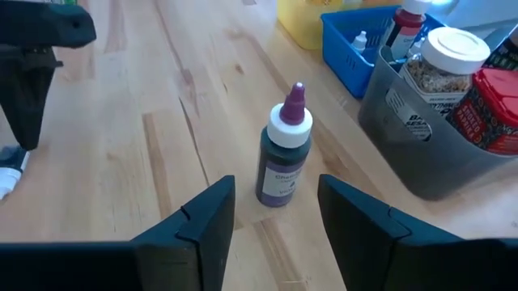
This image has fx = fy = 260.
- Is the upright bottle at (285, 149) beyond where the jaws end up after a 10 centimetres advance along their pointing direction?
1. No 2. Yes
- 1.
